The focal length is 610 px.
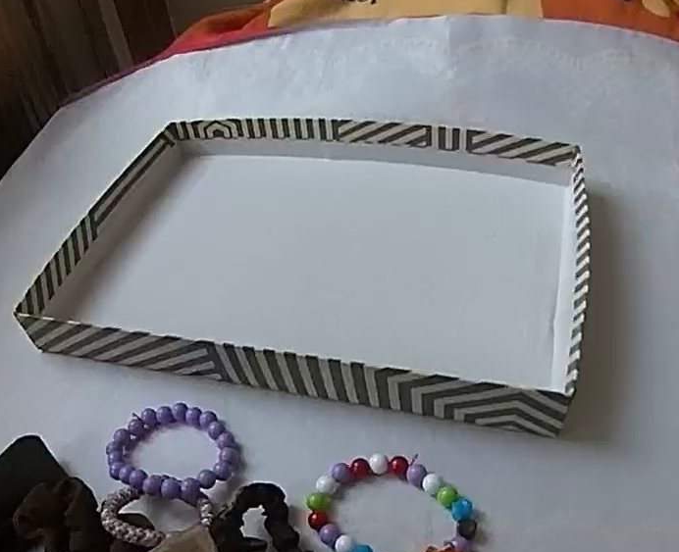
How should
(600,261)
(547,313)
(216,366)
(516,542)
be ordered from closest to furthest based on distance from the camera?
(516,542)
(216,366)
(547,313)
(600,261)

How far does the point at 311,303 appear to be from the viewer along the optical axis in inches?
14.04

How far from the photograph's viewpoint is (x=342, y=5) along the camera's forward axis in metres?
0.565

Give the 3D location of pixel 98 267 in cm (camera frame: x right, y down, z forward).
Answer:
(-17.2, -1.2, 41.0)

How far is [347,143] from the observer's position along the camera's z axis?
0.458 m

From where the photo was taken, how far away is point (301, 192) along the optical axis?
44.5 cm

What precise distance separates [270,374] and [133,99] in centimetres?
38.6

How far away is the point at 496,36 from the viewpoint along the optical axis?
495 millimetres

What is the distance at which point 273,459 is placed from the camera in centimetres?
28.3

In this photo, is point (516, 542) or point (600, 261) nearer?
point (516, 542)

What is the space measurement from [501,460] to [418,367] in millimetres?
69

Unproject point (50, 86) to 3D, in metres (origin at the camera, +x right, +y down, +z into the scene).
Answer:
(-0.390, -0.277, 0.733)

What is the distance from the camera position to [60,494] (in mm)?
235

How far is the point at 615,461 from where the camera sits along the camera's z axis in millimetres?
259

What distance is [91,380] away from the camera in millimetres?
335

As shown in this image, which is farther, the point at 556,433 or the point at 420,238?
the point at 420,238

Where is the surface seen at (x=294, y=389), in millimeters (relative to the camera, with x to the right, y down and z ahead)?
(-23, 58, 304)

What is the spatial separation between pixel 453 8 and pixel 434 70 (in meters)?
0.088

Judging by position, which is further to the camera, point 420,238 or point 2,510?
point 420,238

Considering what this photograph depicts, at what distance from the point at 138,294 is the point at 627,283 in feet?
1.024

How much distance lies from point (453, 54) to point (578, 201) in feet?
0.655

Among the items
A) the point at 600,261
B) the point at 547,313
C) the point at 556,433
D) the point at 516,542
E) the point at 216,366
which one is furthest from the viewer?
the point at 600,261

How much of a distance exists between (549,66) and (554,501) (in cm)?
37.5
